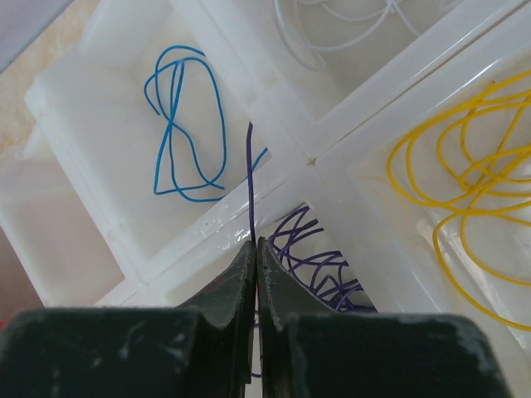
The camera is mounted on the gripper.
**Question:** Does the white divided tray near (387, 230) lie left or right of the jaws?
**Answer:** The answer is right.

